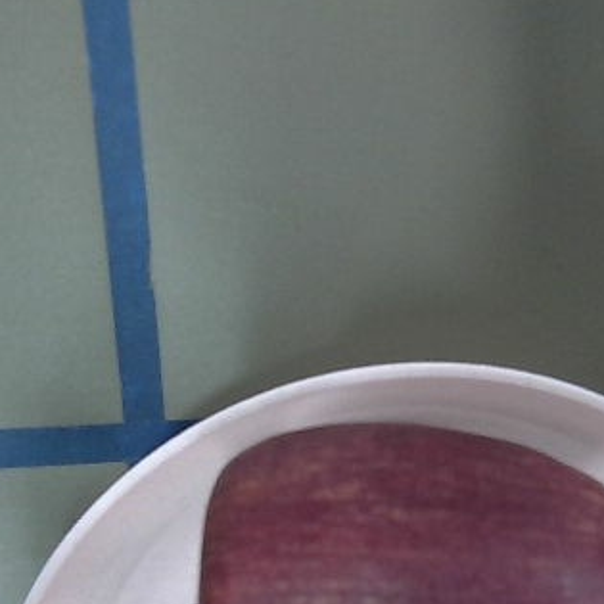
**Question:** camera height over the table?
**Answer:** about 209 mm

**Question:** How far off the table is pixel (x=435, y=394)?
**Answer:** about 21 mm

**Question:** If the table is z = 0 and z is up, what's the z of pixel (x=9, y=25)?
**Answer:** about 0 mm

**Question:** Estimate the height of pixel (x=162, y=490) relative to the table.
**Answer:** about 20 mm

